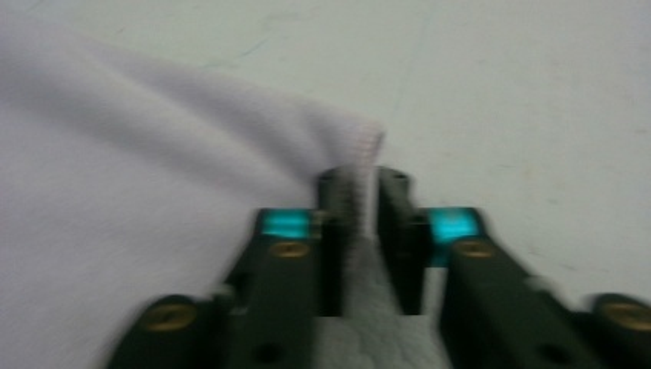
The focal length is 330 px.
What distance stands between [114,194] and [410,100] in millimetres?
123

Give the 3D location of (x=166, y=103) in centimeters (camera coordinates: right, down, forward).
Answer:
(-6.9, -3.5, 14.4)

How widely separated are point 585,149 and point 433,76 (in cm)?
6.7

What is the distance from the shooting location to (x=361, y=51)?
0.159 m

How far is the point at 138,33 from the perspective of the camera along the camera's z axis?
0.170m

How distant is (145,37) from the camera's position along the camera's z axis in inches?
6.61

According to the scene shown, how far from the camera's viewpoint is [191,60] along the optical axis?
0.158 metres

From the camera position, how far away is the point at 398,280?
0.256 feet

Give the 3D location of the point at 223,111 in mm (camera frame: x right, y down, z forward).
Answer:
(-39, -28, 129)

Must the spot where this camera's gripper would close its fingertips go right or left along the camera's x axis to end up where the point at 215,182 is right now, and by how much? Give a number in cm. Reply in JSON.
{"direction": "left", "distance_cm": 5.0}

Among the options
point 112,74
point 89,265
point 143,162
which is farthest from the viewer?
point 112,74

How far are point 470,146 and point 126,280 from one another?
0.430ft

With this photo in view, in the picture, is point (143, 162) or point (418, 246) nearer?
point (418, 246)

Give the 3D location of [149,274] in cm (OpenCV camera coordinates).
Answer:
(-5.7, 2.9, 10.7)

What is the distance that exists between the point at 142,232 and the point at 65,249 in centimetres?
2.6

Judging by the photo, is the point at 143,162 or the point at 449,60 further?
the point at 449,60

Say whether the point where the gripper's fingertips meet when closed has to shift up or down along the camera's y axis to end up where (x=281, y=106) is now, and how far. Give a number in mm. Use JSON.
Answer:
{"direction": "up", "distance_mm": 34}

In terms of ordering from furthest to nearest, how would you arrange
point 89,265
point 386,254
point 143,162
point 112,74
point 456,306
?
point 112,74 > point 143,162 > point 89,265 > point 386,254 > point 456,306

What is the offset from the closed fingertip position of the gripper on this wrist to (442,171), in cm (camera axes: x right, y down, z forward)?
(3.5, -1.1, 1.3)

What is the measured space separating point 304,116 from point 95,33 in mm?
135

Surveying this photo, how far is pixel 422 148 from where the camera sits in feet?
0.428

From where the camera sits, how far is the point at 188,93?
0.474ft

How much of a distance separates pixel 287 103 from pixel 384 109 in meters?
0.043

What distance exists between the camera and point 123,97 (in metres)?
0.147

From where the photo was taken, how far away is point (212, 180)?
12.5cm

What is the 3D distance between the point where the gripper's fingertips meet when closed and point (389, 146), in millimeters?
33

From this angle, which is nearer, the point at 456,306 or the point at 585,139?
the point at 456,306
